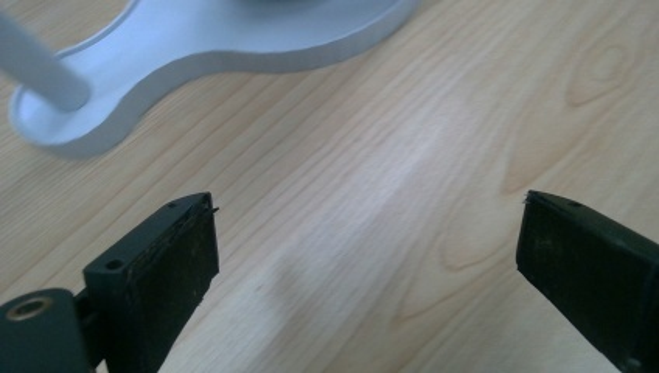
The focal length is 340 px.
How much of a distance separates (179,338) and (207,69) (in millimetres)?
130

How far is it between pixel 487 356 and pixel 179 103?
18.0 cm

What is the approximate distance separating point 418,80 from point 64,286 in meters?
0.19

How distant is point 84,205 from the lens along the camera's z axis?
0.519ft

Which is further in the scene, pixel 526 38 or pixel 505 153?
pixel 526 38

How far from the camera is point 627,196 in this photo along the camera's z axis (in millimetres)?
140

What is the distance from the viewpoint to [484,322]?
0.419ft

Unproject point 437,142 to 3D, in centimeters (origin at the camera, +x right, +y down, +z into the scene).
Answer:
(5.0, -2.1, 15.6)

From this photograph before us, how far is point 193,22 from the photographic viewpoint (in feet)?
0.58

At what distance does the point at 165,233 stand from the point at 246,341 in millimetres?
78

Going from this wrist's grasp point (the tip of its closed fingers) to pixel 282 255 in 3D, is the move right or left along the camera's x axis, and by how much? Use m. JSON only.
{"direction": "left", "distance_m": 0.030}

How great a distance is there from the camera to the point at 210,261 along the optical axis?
0.300ft

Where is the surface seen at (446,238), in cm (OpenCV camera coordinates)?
(4.9, 2.2, 14.0)

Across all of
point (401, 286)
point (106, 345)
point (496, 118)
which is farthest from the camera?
point (496, 118)

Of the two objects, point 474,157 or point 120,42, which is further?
point 120,42

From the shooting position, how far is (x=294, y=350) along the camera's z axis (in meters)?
0.13

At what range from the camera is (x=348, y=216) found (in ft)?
0.48

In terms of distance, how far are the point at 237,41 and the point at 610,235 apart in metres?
0.17

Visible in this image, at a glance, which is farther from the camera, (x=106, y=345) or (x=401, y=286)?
(x=401, y=286)

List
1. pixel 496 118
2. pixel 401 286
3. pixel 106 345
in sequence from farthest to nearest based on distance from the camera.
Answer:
pixel 496 118
pixel 401 286
pixel 106 345

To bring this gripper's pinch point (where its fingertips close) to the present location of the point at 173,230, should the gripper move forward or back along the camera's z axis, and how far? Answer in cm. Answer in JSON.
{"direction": "back", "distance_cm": 3.8}

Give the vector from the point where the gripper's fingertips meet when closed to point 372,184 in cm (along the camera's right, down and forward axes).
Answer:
(0.9, -0.9, 3.7)

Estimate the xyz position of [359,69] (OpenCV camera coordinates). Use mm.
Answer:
(15, -61, 174)

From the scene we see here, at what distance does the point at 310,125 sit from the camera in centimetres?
16.4

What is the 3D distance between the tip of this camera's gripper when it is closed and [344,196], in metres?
0.04

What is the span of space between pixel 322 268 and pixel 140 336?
0.08m

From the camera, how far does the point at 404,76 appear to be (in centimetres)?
17.0
